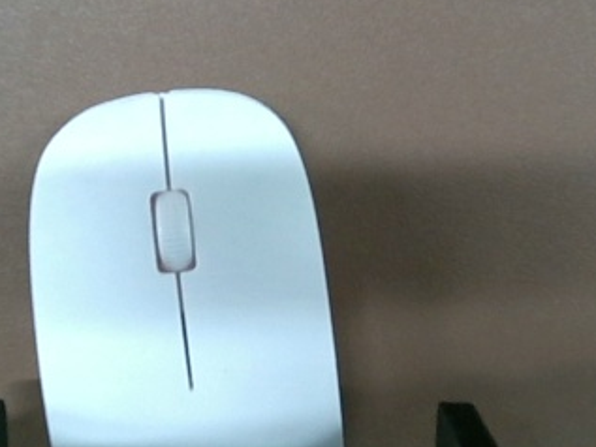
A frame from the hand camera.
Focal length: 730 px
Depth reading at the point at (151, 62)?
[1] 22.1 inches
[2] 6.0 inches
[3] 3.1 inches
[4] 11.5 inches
2
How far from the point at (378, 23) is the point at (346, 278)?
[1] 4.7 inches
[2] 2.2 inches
2
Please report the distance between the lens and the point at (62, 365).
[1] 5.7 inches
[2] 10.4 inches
1
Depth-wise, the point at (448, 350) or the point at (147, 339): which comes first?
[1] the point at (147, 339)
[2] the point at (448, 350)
1
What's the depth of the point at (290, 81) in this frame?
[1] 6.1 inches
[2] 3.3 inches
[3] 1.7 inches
1
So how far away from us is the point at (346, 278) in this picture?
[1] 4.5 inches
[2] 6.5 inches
2
